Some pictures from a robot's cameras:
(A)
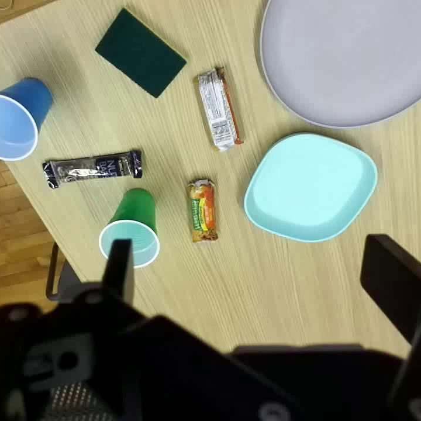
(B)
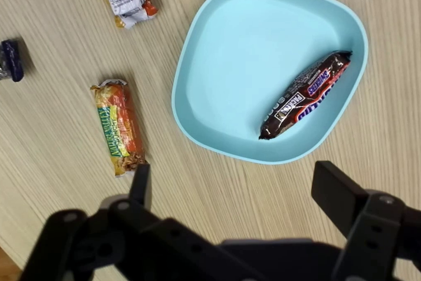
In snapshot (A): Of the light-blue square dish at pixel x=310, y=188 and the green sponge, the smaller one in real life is the green sponge.
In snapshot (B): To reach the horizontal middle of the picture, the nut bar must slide left.
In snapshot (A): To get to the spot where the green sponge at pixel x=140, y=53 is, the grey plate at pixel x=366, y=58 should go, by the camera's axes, 31 centimeters left, 1 centimeter up and 0 centimeters forward.
